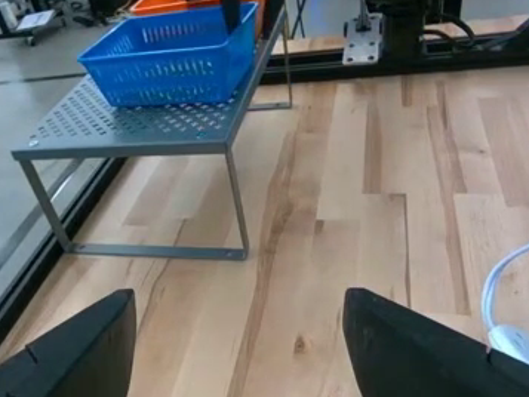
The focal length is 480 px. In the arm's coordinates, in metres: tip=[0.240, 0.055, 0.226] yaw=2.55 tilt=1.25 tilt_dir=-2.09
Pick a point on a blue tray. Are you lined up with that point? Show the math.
Blue tray: pixel (175, 54)
Where the gripper would land if lowered vertically: below the image
Offset right in the image: about -0.045 m
Offset up in the image: about 0.345 m
Image right, in the arm's axes = (cos(yaw), sin(yaw)) = (cos(2.55), sin(2.55)) = (-0.830, 0.558)
Image up, in the arm's axes = (-sin(yaw), cos(yaw)) = (-0.558, -0.830)
Move = offset right * image right + offset up * image up = -0.045 * (-0.830, 0.558) + 0.345 * (-0.558, -0.830) = (-0.155, -0.311) m
Goal = tip + move = (0.240, 0.055) + (-0.155, -0.311) = (0.085, -0.256) m
Length of the move = sqrt((-0.155)^2 + (-0.311)^2) = 0.347 m
Lined up (within 0.02 m)? 0.347 >= 0.02, so no
